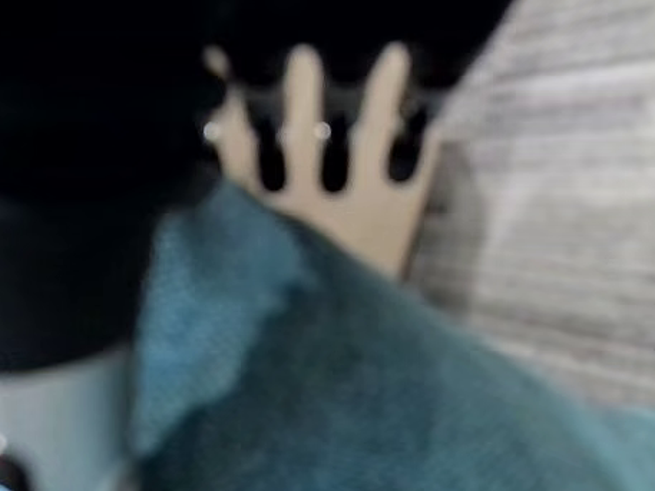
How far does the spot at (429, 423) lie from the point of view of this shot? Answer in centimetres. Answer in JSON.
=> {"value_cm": 8.7}
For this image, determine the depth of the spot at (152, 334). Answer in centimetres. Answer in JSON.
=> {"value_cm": 8.0}
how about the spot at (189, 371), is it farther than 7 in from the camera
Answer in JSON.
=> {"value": false}
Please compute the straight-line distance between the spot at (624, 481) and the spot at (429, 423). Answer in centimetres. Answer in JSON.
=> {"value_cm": 5.3}
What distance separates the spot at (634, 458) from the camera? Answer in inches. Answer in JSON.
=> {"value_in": 4.4}
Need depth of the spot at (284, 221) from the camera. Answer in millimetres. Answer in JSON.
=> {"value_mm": 101}
